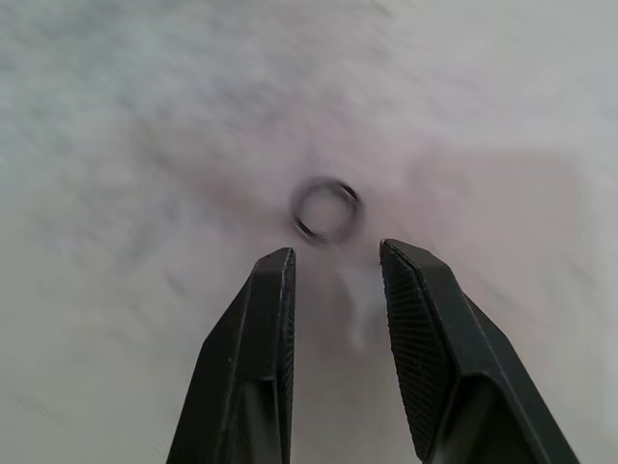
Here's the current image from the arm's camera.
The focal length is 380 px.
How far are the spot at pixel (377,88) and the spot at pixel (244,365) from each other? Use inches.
4 inches.
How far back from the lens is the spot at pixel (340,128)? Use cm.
12 centimeters.
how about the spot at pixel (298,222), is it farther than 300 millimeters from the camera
No.
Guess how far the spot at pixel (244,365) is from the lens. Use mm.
61 millimeters.
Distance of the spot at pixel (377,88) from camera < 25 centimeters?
Yes.
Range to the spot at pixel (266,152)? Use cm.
11 centimeters.
